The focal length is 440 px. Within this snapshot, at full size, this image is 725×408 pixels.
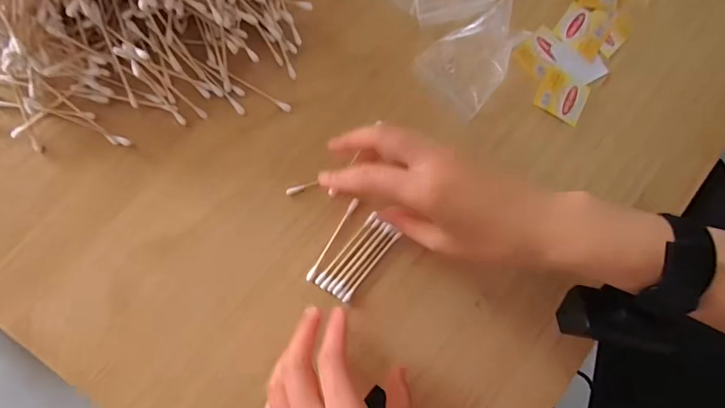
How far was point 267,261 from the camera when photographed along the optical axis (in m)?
0.327

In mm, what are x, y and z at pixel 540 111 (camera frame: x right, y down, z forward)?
(151, -78, 369)

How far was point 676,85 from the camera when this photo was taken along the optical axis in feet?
1.264

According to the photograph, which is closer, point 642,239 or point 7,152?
point 642,239

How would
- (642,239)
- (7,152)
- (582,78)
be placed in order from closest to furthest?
(642,239) → (7,152) → (582,78)

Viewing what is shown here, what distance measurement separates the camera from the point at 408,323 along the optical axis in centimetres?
34.1

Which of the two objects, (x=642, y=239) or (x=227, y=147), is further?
(x=227, y=147)

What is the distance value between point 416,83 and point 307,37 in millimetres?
95

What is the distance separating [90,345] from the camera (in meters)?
0.309

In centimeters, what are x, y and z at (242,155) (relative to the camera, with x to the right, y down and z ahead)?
(-9.1, -3.7, 33.3)

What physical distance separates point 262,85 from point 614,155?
29.9cm

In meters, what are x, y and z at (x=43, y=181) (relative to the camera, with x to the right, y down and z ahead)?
(-0.230, -0.016, 0.314)

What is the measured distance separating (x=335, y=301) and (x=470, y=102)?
0.194 m

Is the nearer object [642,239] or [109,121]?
[642,239]

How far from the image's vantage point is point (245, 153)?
0.333m

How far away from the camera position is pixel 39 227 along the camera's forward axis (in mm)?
310

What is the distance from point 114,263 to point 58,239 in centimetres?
4.3

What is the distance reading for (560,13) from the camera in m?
0.378

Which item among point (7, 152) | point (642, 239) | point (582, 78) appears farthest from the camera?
point (582, 78)

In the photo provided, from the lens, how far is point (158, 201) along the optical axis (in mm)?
320

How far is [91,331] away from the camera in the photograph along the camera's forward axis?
1.015 feet

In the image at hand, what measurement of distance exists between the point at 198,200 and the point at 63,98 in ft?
0.377

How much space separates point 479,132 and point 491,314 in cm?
14.7
